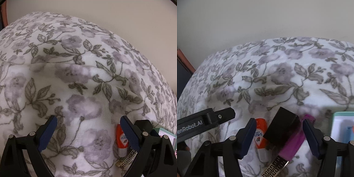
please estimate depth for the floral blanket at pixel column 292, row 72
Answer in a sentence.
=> In this image, the depth of the floral blanket at pixel column 292, row 72 is roughly 0.210 metres.
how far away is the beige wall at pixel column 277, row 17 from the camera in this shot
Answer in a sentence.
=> The beige wall at pixel column 277, row 17 is at a depth of 0.297 metres.
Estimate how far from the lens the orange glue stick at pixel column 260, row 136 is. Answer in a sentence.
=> In camera coordinates, the orange glue stick at pixel column 260, row 136 has a depth of 0.135 metres.
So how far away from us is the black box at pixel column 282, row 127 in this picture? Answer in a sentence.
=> The depth of the black box at pixel column 282, row 127 is 0.114 metres.
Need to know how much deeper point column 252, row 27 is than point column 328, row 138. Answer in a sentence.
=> Depth-wise, point column 252, row 27 exceeds point column 328, row 138 by 0.313 metres.
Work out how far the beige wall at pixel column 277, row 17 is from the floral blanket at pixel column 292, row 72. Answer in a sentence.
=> Measured in 3D, the distance from the beige wall at pixel column 277, row 17 to the floral blanket at pixel column 292, row 72 is 0.263 metres.
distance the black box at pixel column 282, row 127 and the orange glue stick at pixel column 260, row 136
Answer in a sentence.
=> distance from the black box at pixel column 282, row 127 to the orange glue stick at pixel column 260, row 136 is roughly 0.045 metres
